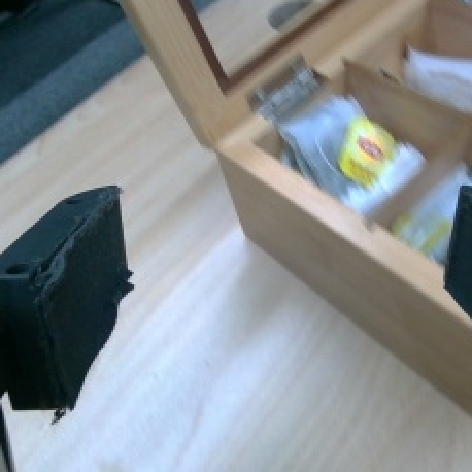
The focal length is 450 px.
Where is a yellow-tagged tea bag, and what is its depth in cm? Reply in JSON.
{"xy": [365, 157], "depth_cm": 21.4}
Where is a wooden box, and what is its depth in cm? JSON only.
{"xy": [378, 15], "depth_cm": 23.9}
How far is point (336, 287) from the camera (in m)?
0.209
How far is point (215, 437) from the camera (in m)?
0.205
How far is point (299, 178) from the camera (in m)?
0.186
